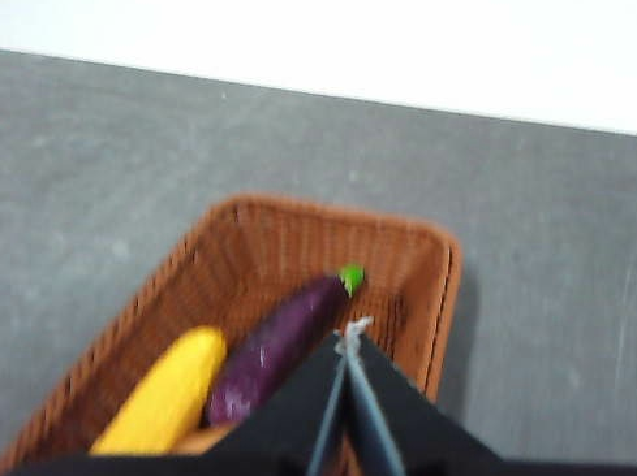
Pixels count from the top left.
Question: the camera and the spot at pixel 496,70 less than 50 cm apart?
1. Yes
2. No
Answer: 2

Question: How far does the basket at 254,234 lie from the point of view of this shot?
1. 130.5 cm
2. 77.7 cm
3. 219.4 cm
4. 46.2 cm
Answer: 4

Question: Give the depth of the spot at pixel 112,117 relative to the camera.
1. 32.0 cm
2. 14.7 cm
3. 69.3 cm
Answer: 3

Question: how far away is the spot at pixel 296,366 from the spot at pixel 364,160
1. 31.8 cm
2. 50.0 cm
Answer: 1

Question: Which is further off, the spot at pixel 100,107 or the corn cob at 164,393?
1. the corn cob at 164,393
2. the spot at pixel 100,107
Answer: 2

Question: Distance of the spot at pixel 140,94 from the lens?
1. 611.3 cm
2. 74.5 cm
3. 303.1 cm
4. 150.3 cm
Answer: 2

